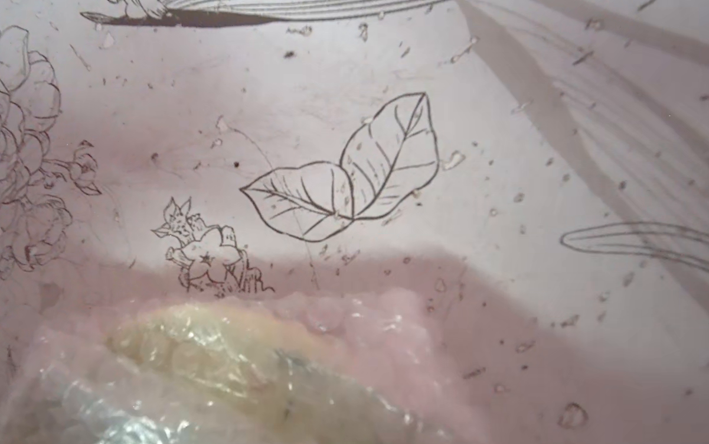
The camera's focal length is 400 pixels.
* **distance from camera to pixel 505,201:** 13 centimetres.
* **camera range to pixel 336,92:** 14 centimetres.
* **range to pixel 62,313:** 13 centimetres.
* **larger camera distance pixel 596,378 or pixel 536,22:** Pixel 536,22.
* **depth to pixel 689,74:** 13 centimetres.
